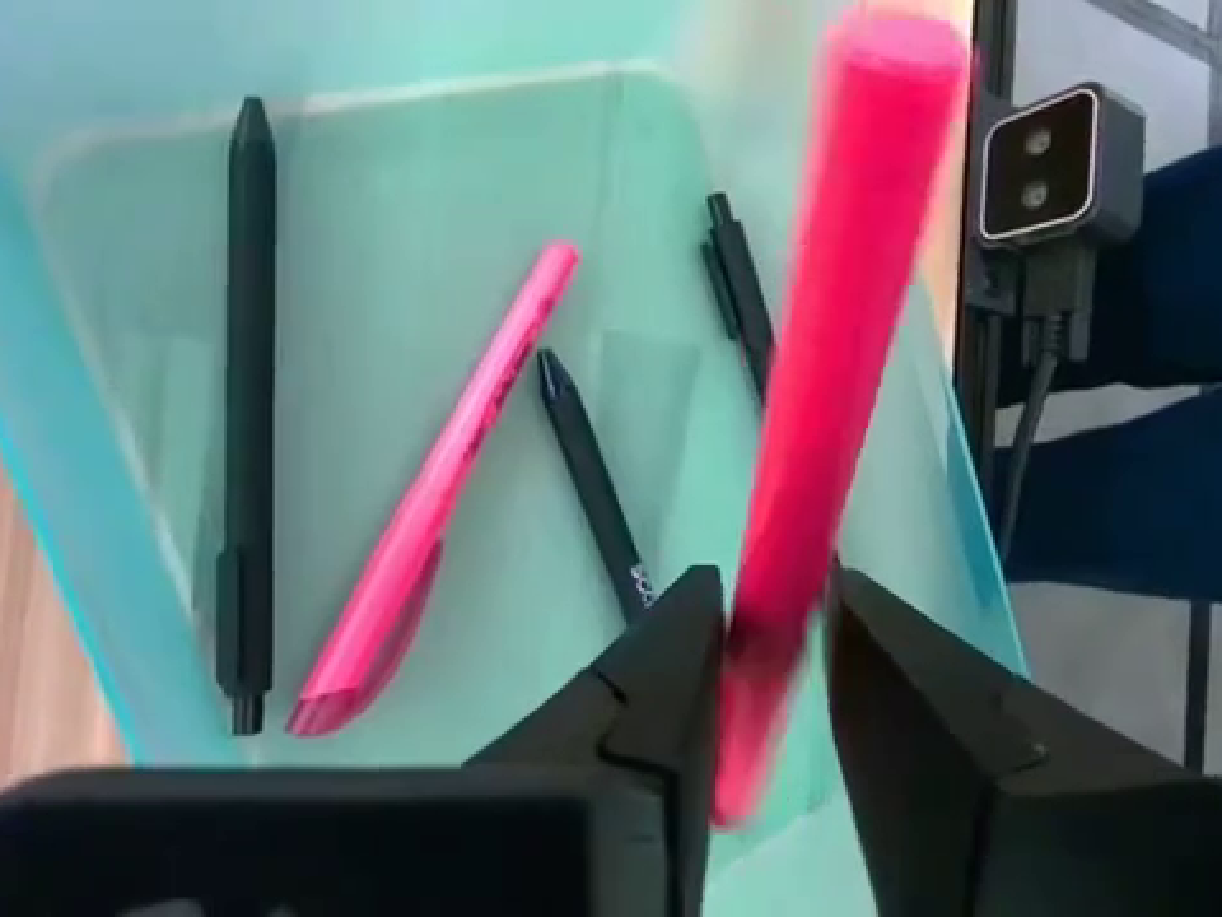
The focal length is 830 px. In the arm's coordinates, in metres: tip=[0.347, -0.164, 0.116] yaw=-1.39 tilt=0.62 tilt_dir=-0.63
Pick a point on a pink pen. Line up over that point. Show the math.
Pink pen: at (821, 383)
Going straight down, the gripper lands at: (528, 562)
Gap right in the picture: about -0.015 m, ignoring height (the point only appears right of the landing spot because of the viewpoint)
Gap up in the picture: about 0.024 m
Picture right, in the arm's axes = (cos(yaw), sin(yaw)) = (cos(-1.39), sin(-1.39)) = (0.180, -0.984)
Picture up, in the arm's axes = (-sin(yaw), cos(yaw)) = (0.984, 0.180)
Move = gap right * picture right + gap up * picture up = -0.015 * (0.180, -0.984) + 0.024 * (0.984, 0.180) = (0.021, 0.019) m
Goal = tip + move = (0.347, -0.164) + (0.021, 0.019) = (0.368, -0.145) m
Length of the move = sqrt(0.021^2 + 0.019^2) = 0.028 m
Lined up before moving (within 0.02 m)? 0.028 >= 0.02, so no
